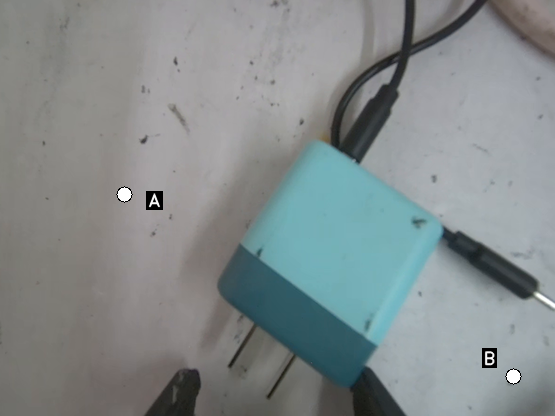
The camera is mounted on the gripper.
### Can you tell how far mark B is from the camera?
The depth of mark B is 9.4 centimetres.

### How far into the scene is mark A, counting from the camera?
The camera sees mark A at a depth of 10.9 centimetres.

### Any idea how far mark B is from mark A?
Taking depth into account, mark B and mark A are 13.4 centimetres apart.

